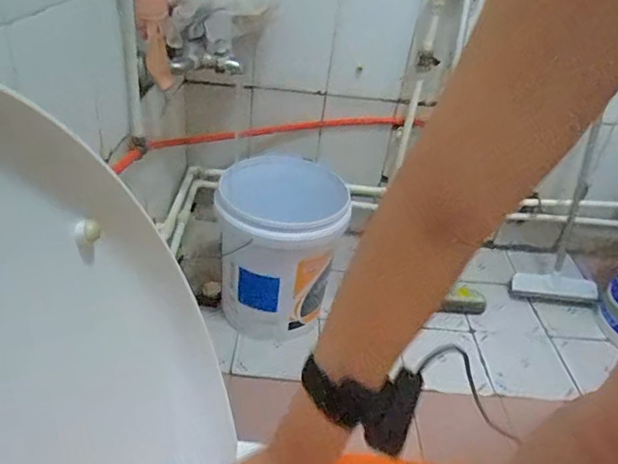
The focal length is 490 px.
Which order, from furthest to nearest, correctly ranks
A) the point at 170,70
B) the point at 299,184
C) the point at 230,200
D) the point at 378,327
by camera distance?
the point at 299,184 → the point at 230,200 → the point at 170,70 → the point at 378,327

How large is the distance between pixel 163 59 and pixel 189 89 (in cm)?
30.2

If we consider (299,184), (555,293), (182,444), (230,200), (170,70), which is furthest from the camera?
(555,293)

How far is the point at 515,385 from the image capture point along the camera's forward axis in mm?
1150

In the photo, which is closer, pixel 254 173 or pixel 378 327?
pixel 378 327

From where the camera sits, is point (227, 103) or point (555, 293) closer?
point (227, 103)

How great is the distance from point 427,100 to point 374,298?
99.2cm

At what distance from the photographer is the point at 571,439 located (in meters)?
0.622

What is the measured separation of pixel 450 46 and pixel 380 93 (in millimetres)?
202

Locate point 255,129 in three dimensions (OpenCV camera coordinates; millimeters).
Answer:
(-141, -268, 1268)

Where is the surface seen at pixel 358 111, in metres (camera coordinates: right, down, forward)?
(0.128, -0.317, 1.285)

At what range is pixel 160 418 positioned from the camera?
53.7cm

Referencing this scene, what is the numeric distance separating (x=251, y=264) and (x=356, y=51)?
583 millimetres

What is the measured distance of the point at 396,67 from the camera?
1.250 meters

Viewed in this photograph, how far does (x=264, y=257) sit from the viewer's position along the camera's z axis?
39.99 inches

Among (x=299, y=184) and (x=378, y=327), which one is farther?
(x=299, y=184)

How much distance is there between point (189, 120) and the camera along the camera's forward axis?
1.205 m

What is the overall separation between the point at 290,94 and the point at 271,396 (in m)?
0.717

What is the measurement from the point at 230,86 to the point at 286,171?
0.873ft

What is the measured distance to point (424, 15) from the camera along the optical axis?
3.682ft

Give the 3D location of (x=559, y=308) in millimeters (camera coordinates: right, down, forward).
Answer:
(649, 197, 1318)

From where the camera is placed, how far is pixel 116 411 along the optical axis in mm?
521

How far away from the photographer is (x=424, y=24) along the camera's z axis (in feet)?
3.719
